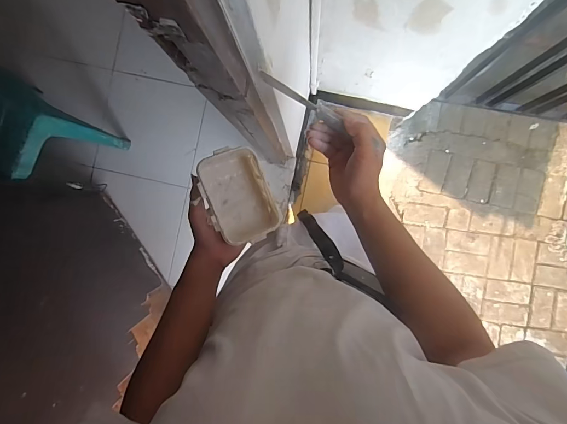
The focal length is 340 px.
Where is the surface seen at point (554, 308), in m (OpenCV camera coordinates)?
(1.275, 0.455, 1.624)

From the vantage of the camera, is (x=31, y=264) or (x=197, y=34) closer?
(x=197, y=34)

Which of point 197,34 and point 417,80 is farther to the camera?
point 417,80

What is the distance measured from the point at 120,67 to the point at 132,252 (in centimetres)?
72.4

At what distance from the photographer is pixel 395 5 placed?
2.319ft

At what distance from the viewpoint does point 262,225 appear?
565 millimetres

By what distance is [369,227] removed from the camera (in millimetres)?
470

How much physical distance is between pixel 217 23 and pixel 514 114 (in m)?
1.738

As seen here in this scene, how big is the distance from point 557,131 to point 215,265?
1.841 metres

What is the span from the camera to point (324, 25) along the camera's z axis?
2.779 ft

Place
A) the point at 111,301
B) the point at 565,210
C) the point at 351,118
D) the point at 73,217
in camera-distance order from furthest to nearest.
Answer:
1. the point at 565,210
2. the point at 73,217
3. the point at 111,301
4. the point at 351,118

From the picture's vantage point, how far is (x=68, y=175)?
52.10 inches

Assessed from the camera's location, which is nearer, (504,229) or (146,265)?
(146,265)

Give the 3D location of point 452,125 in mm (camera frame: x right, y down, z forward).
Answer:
(833, -428, 1701)

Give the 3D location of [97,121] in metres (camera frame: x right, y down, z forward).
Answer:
(-0.774, -0.376, 1.432)

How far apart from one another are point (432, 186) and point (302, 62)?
99.4 cm

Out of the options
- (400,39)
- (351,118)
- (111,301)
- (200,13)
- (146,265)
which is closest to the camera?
(200,13)

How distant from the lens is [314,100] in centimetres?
142.2

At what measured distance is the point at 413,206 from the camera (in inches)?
67.40

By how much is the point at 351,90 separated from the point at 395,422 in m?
1.174

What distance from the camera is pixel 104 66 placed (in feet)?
4.431

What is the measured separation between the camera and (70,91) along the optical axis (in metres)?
1.390

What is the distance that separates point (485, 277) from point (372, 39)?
4.390 ft
